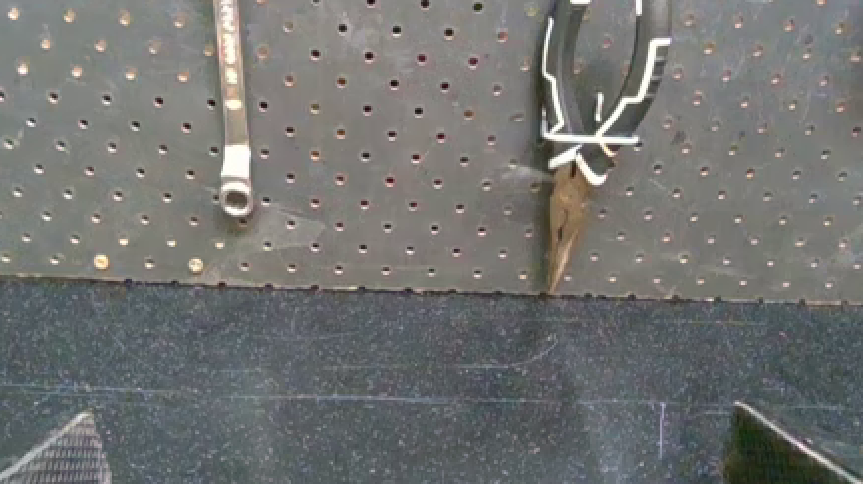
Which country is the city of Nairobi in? Kenya.
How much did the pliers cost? Can't tell from the photo.
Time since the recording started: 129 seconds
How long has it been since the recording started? It has been 129 seconds since the recording started.
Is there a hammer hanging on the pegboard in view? No, there isn't.
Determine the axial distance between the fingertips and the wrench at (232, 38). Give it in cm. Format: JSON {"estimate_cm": 22.8}
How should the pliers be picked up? By the handles, minding the pointed tip.
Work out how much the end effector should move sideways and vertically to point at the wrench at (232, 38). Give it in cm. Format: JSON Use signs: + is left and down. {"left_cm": 9.3, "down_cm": -1.1}
